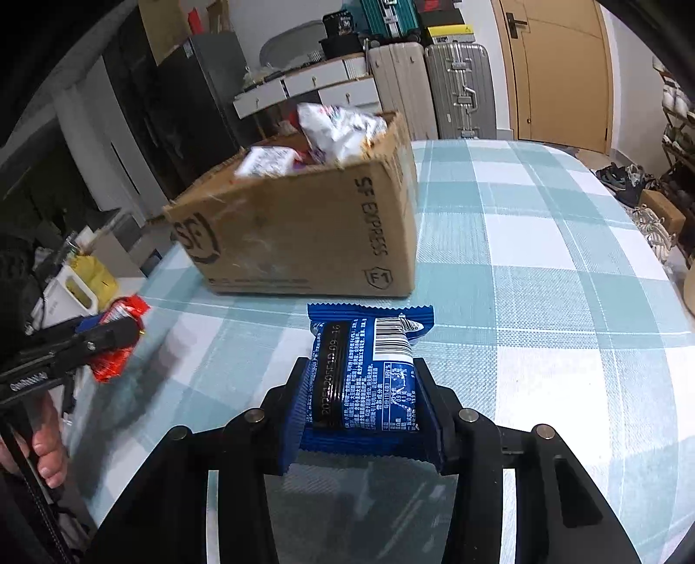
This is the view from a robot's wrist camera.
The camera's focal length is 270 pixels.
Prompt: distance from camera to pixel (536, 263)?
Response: 7.8 inches.

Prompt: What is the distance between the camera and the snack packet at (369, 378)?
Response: 4.3 inches.

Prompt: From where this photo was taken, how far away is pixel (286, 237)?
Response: 7.2 inches.

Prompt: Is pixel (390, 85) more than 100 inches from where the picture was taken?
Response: No.

